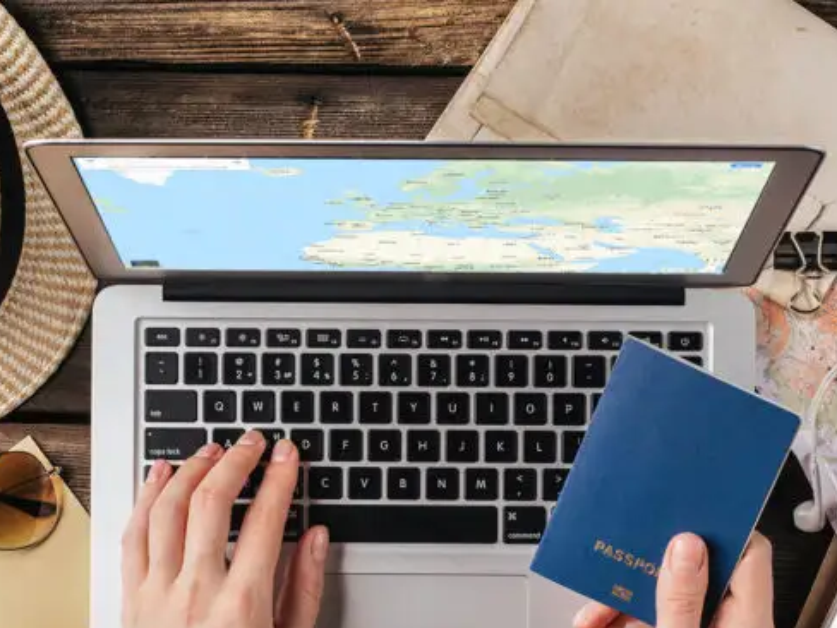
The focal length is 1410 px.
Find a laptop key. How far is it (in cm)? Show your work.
Pixel: (407, 524)
Edges: (309, 520), (496, 525)
Size in pixels = sqrt((496 - 309)^2 + (525 - 520)^2) = 187 px
Actual size: about 8.9 cm
Distance = focal length * actual size / size in pixels = 1410 * 8.9 / 187 = 67.1 cm
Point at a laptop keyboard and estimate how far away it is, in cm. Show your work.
Pixel: (391, 419)
Edges: (144, 404), (700, 362)
Size in pixels = sqrt((700 - 144)^2 + (404 - 362)^2) = 558 px
Actual size: about 26.4 cm
Distance = focal length * actual size / size in pixels = 1410 * 26.4 / 558 = 66.7 cm
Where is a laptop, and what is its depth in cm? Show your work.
Pixel: (405, 388)
Edges: (96, 484), (796, 203)
Size in pixels = sqrt((796 - 96)^2 + (484 - 203)^2) = 754 px
Actual size: about 35.7 cm
Distance = focal length * actual size / size in pixels = 1410 * 35.7 / 754 = 66.8 cm
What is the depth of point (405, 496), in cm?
66.6
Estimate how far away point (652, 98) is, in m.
0.721
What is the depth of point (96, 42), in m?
0.721
